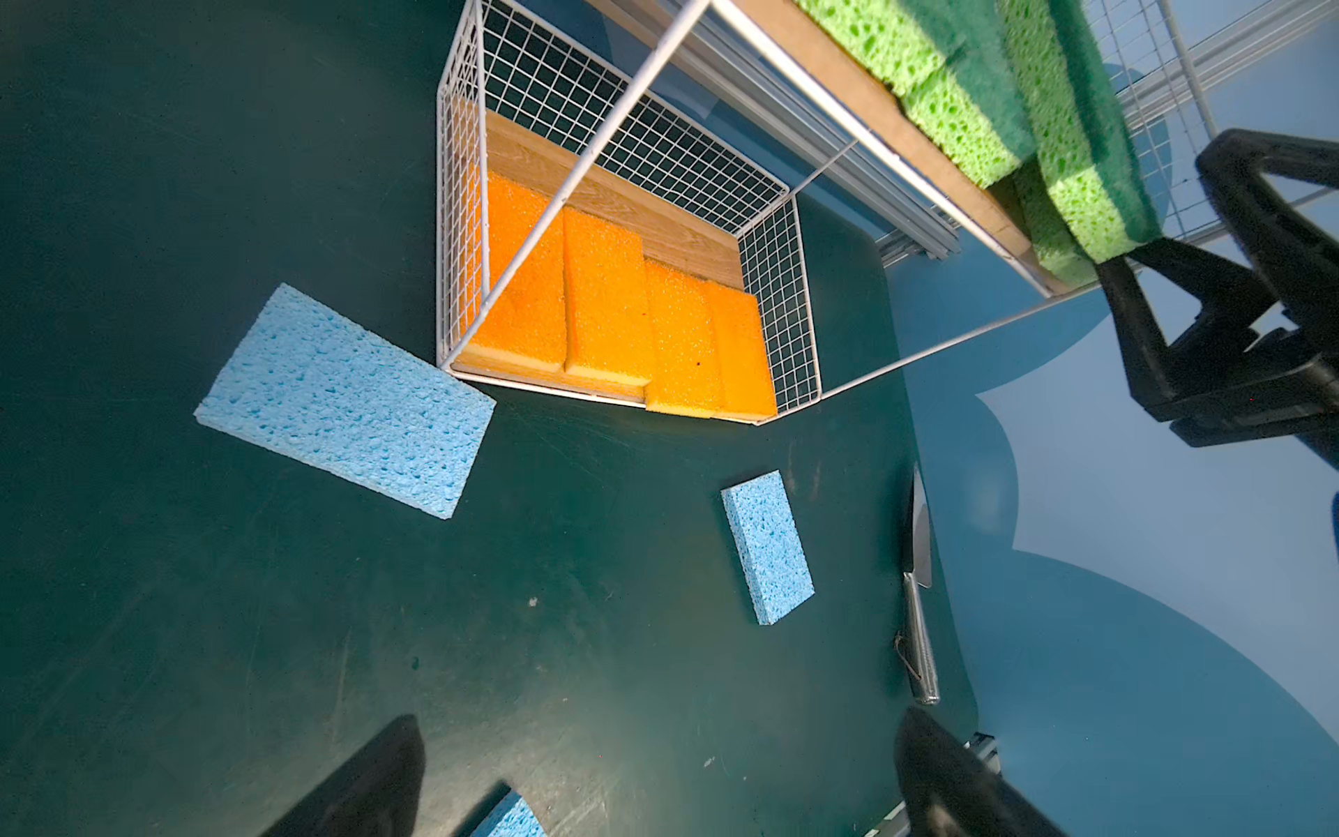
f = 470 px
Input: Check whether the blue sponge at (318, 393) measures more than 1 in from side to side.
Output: Yes.
